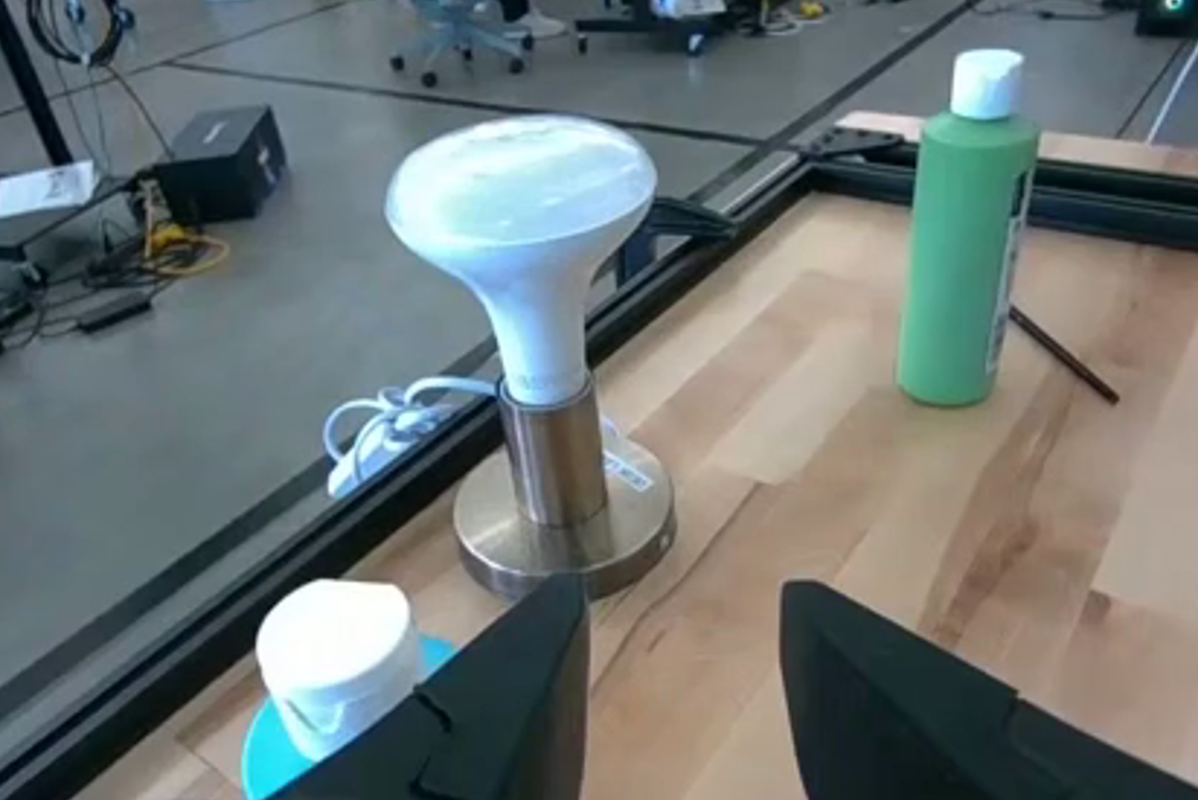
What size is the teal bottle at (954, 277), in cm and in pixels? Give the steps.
Actual size ≈ 16.3 cm
Opposite edges: (932, 404), (996, 52)
Apparent size = √((996 - 932)² + (404 - 52)²) = 358 px
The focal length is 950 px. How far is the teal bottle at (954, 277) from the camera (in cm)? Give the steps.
Distance = focal length · actual size / apparent size = 950 · 16.3 / 358 = 43.3 cm
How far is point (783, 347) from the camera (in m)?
0.53
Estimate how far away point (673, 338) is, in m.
0.55
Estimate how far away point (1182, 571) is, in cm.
36.9
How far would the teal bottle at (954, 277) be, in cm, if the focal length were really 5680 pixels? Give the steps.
Distance = focal length · actual size / apparent size = 5680 · 16.3 / 358 = 258.6 cm
